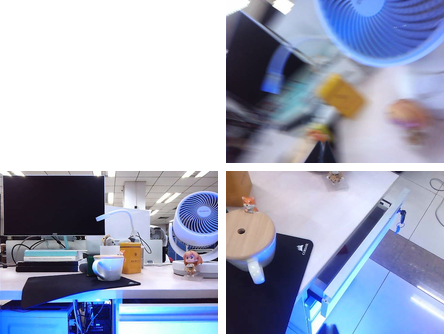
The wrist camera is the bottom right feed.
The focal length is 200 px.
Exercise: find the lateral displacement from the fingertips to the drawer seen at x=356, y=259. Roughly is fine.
2 centimetres to the right
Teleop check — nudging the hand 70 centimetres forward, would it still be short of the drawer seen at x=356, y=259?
no
